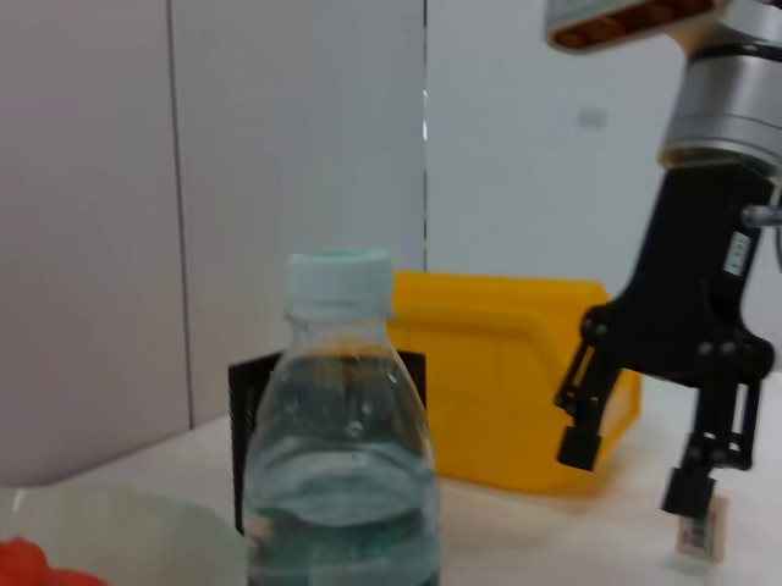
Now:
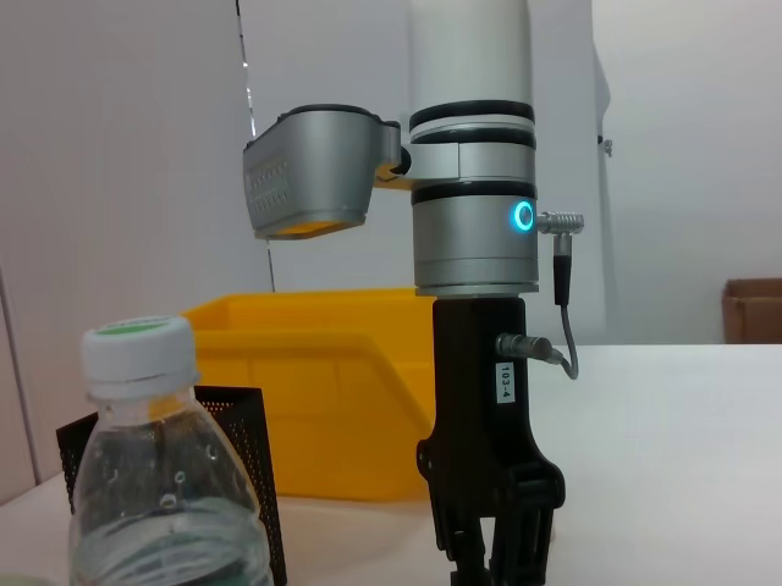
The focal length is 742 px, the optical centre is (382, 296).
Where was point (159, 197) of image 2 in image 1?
[331, 169]
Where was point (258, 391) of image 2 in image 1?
[422, 357]
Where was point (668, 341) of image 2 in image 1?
out of view
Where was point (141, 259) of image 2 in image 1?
[308, 227]
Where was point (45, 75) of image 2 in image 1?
[244, 39]
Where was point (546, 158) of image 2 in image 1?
hidden
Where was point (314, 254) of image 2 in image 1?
[471, 244]
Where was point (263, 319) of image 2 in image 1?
[420, 296]
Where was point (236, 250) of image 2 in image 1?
[395, 231]
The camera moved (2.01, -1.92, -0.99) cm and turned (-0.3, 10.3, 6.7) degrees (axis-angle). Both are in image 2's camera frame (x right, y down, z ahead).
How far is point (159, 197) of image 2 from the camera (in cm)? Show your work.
In image 1: (331, 169)
Lens distortion: small
Without the rotation = (331, 169) rotated by (0.3, -10.3, -6.7) degrees = (179, 176)
Disparity in y = 176 - 197 = -21 px
Pixels from centre = 176 - 296 = -120 px
Depth = (focal length * move down - pixels from centre * move ahead) / disparity = (742 * (-1.92) - (-120) * (-0.99)) / (-21) = (-1424.64 - 118.8) / (-21) = -1543.44 / (-21) = 73.5 cm
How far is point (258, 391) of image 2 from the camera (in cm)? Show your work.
In image 1: (422, 357)
Lens distortion: small
Without the rotation = (422, 357) rotated by (0.3, -10.3, -6.7) degrees = (295, 356)
Disparity in x = 295 - 258 = 37 px
Pixels from centre = 295 - 382 = -87 px
Depth = (focal length * move right - pixels from centre * move ahead) / disparity = (742 * 2.01 - (-87) * (-0.99)) / 37 = (1491.42 - 86.13) / 37 = 1405.29 / 37 = 38.0 cm
